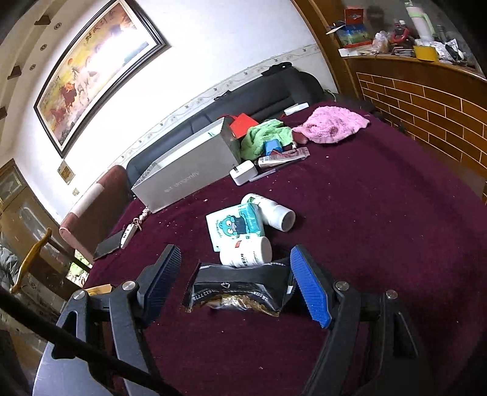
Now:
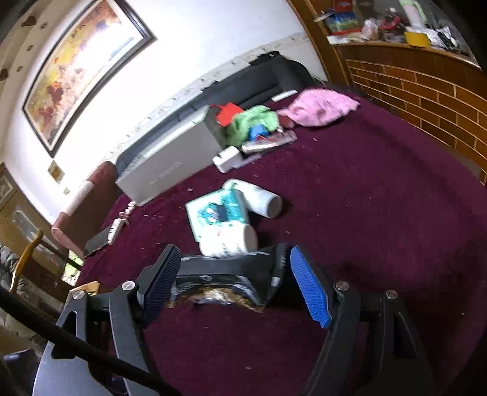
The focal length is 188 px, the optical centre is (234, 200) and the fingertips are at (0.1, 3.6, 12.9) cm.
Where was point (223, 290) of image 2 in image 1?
[240, 297]
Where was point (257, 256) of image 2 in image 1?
[273, 266]
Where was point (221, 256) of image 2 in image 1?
[239, 266]
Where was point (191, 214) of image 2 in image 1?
[210, 225]
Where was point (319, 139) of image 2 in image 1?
[331, 156]
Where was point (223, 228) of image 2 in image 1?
[241, 240]
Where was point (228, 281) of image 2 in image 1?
[246, 288]
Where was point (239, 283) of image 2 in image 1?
[256, 290]
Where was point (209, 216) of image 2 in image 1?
[227, 227]
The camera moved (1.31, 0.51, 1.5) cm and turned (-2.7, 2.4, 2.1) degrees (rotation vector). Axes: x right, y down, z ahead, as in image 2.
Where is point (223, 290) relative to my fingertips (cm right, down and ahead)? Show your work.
Match in image 1: (240, 297)
Lens distortion: too large to triangulate
Depth by eye ≈ 16.4 cm
Right of the camera ≈ -1.0 cm
Down from the camera ≈ 8.6 cm
Offset = (right, down, depth) - fingertips = (-1.0, 8.6, 16.4) - (0.1, 3.6, 12.9) = (-1.1, 5.0, 3.5) cm
Between the fingers? no
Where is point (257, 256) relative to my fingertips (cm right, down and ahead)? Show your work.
Match in image 1: (273, 266)
Lens distortion: too large to triangulate
Depth by eye ≈ 16.0 cm
Right of the camera ≈ 2.1 cm
Down from the camera ≈ 4.9 cm
Offset = (right, down, depth) - fingertips = (2.1, 4.9, 16.0) - (0.1, 3.6, 12.9) = (2.0, 1.3, 3.1) cm
Between the fingers? no
